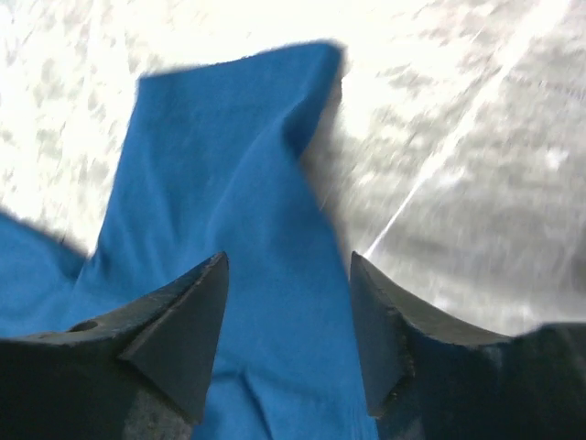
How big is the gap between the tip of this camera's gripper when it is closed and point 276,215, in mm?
38

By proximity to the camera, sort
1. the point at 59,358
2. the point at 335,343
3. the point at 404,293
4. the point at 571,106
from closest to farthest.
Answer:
the point at 59,358 → the point at 404,293 → the point at 571,106 → the point at 335,343

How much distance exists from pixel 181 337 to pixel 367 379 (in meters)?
0.056

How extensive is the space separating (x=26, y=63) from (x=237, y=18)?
0.165 meters

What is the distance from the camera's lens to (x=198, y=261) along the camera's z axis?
8.63 inches

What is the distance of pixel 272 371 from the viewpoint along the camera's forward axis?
217 mm

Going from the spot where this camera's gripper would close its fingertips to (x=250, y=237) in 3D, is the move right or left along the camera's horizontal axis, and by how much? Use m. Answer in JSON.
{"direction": "left", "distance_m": 0.021}

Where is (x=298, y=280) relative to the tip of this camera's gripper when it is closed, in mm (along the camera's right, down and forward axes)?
(4, 15, 45)

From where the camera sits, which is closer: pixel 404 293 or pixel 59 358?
pixel 59 358

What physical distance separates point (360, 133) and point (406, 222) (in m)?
0.046

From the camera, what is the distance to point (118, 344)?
0.062 meters

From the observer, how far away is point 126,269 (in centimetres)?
24.5

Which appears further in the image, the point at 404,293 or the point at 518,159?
the point at 518,159

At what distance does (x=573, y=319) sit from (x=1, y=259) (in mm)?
405

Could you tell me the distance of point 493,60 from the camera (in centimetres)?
13.7

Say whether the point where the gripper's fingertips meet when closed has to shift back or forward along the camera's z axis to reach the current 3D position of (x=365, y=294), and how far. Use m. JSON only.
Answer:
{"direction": "back", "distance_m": 0.039}

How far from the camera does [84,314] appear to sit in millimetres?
274

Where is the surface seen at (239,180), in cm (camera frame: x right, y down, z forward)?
(-3.2, -2.0, 18.6)

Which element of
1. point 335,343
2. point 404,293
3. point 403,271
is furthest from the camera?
point 335,343

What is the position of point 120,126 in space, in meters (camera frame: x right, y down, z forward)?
(-0.111, -0.056, 0.220)

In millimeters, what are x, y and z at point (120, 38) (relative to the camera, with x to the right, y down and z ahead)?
(-102, -101, 201)

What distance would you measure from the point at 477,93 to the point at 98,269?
10.11 inches

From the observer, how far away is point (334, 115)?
0.166 m

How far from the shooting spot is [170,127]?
0.649ft

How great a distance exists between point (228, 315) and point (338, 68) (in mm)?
152

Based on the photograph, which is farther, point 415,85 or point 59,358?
point 415,85

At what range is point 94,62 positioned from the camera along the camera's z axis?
213 mm
